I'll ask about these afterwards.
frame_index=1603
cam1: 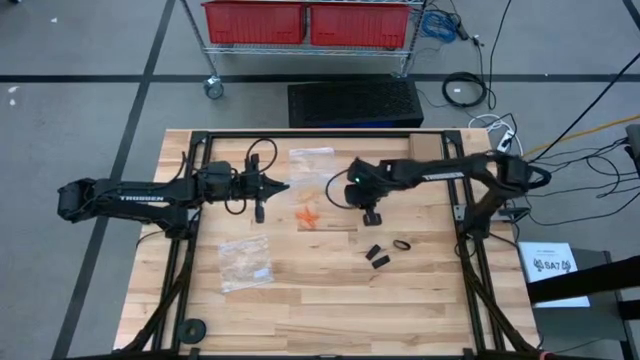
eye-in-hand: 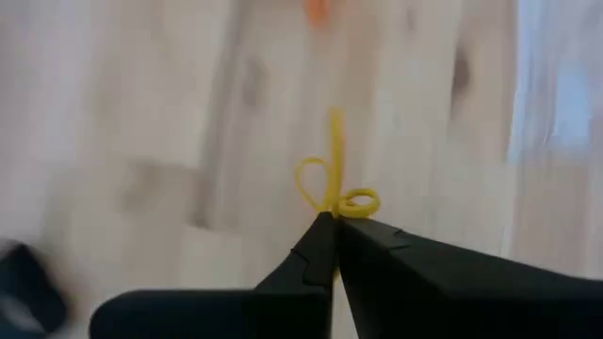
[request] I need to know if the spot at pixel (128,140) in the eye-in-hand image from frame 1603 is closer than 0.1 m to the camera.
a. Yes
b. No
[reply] b
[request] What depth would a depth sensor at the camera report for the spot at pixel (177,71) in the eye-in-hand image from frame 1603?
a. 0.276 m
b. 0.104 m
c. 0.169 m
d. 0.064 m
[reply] c
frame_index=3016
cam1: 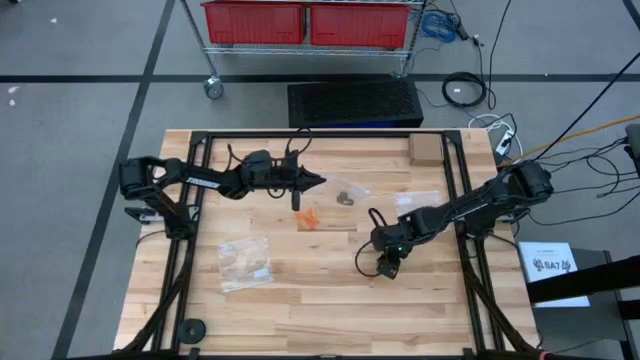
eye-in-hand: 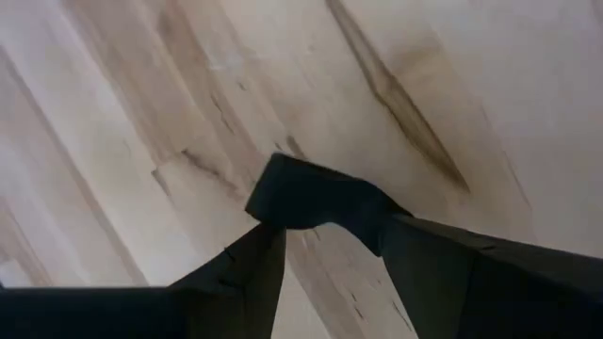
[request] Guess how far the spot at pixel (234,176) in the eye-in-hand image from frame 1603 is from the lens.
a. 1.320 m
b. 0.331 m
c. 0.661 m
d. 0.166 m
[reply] d
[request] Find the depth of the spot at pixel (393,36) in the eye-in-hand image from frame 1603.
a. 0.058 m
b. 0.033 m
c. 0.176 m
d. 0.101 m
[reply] c
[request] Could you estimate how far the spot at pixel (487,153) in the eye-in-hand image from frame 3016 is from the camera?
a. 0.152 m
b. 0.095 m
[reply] b
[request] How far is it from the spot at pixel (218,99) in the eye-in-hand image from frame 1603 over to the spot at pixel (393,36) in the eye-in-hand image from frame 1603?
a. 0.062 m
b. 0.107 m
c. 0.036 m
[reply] b
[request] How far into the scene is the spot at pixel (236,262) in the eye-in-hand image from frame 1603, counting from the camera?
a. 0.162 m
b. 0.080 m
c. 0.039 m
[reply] a
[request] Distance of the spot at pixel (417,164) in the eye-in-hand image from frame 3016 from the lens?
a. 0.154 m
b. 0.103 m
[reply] b
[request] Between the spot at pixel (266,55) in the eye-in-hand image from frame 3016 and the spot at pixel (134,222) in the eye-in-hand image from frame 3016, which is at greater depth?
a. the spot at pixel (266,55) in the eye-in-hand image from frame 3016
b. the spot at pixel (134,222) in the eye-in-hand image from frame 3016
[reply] b
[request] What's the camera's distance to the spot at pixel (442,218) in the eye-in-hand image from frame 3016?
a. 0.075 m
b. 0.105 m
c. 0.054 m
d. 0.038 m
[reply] b
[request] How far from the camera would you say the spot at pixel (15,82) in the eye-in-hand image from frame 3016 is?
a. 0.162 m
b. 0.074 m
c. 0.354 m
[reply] a
